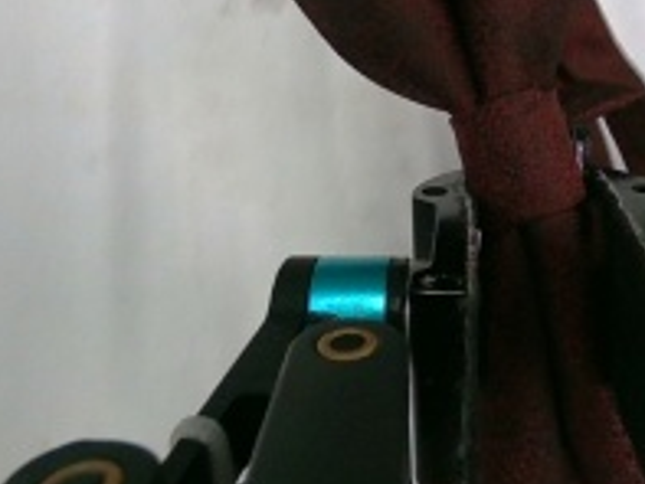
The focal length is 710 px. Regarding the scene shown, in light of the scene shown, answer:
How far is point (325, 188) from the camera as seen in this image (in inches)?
6.94

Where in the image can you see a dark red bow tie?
[512, 60]

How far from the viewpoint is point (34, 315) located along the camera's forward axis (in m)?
0.163

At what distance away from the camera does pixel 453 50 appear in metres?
0.089

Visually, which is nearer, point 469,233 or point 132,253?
point 469,233

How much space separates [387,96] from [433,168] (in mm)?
23

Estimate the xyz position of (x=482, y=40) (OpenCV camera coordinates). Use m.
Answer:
(0.021, -0.026, 0.088)

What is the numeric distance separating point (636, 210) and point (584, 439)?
30mm

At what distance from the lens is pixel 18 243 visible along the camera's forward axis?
0.167 m

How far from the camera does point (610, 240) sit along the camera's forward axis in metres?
0.087

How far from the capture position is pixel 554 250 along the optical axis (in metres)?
0.086

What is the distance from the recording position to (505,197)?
8.9 centimetres

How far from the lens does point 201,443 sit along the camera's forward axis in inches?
2.60

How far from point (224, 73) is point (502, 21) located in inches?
4.25

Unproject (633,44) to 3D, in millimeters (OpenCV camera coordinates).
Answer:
(93, -60, 198)

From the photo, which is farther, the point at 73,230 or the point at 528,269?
the point at 73,230

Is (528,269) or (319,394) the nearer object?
(319,394)

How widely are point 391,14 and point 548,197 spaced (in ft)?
0.100
